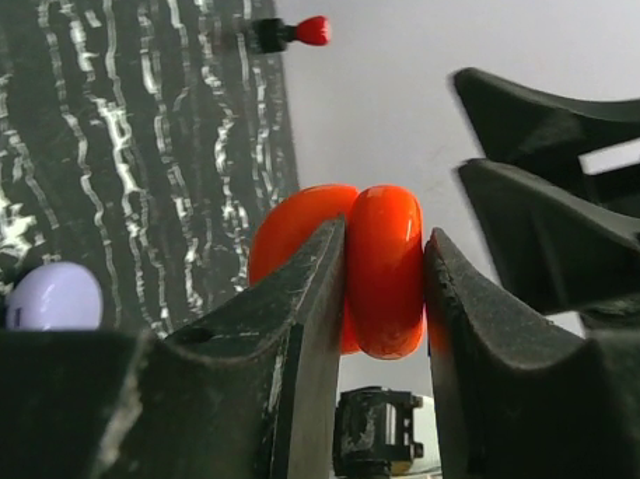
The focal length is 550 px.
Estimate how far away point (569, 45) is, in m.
0.721
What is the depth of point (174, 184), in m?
0.413
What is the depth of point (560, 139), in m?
0.290
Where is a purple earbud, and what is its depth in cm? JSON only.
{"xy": [59, 296], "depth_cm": 25.9}
